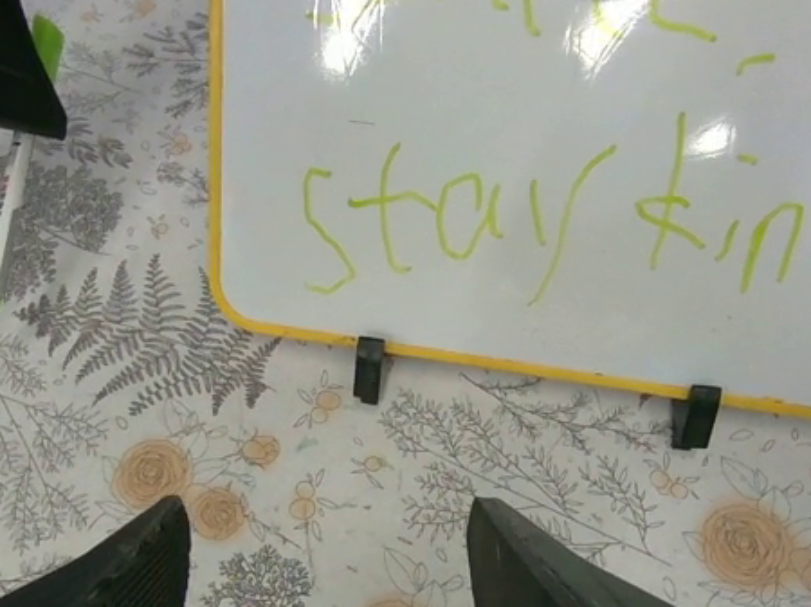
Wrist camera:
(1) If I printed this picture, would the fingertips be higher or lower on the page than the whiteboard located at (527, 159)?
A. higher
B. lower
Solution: B
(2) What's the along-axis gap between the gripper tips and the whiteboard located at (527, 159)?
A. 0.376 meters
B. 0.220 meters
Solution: B
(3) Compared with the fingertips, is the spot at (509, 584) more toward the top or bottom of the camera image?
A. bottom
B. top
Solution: A
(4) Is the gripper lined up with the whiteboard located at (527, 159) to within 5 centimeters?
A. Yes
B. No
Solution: B
